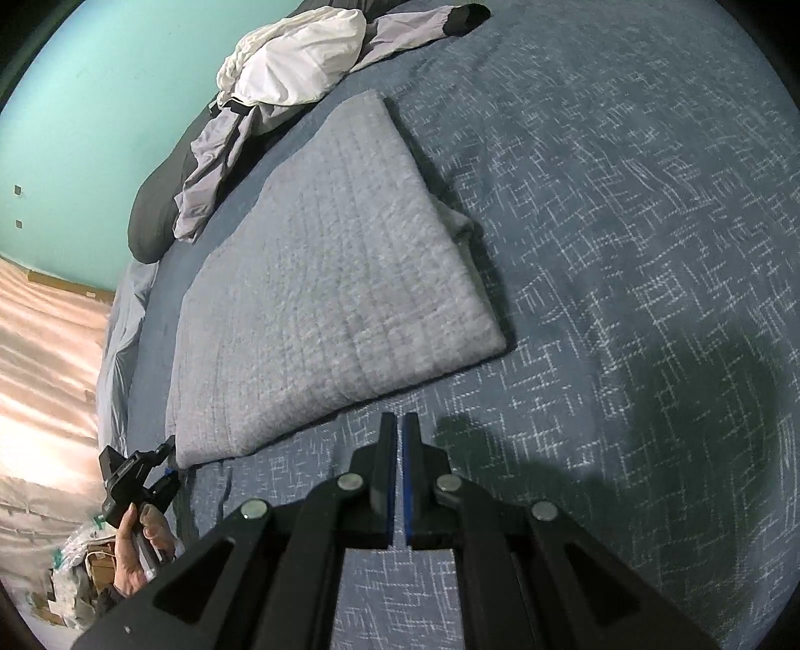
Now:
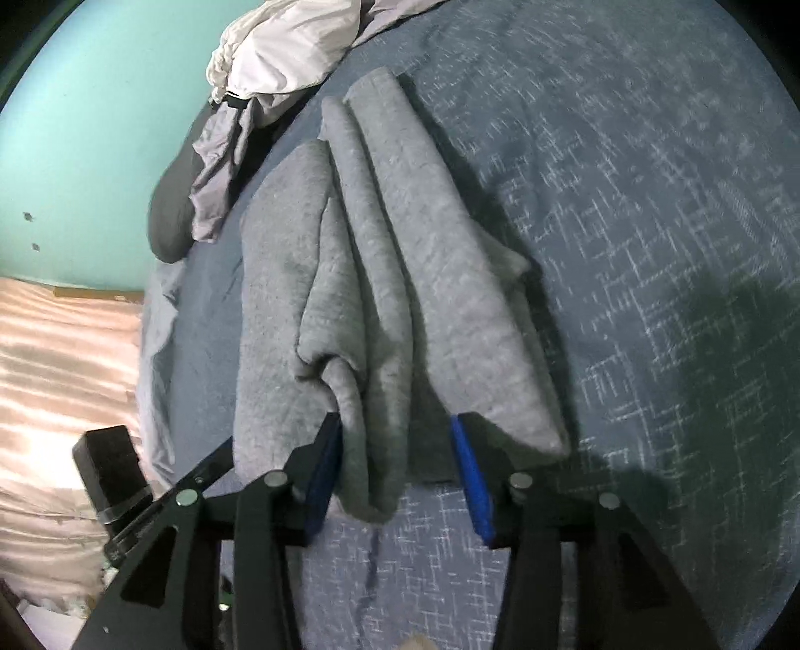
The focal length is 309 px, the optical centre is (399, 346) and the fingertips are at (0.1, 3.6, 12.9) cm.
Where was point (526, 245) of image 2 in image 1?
[472, 214]
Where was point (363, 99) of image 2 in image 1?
[352, 111]
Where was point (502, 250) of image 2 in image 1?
[450, 211]
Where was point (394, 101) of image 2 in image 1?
[378, 114]
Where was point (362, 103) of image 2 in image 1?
[351, 114]
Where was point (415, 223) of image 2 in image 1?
[384, 193]
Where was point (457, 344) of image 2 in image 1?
[408, 265]
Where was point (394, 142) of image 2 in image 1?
[375, 142]
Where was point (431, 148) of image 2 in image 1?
[403, 145]
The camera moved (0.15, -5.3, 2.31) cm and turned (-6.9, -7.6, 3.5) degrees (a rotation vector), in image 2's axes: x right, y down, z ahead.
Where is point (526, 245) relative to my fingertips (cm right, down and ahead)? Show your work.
Match in image 1: (472, 214)
Lens distortion: too large to triangulate
Estimated depth ~ 12.0 cm
Right of the camera ~ 5.5 cm
Down from the camera ~ -4.3 cm
Offset = (right, down, depth) - fingertips = (5.5, -4.3, 12.0) - (0.1, 3.6, 12.9) = (5.4, -7.9, -0.9) cm
Is that point where the fingertips would close? no
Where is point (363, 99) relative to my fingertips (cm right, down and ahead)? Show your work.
Match in image 1: (352, 111)
Lens distortion: too large to triangulate
Estimated depth ~ 17.9 cm
Right of the camera ~ -2.8 cm
Down from the camera ~ -18.9 cm
Offset = (right, down, depth) - fingertips = (-2.8, -18.9, 17.9) - (0.1, 3.6, 12.9) = (-2.9, -22.5, 5.0) cm
Is that point where the fingertips would close? no
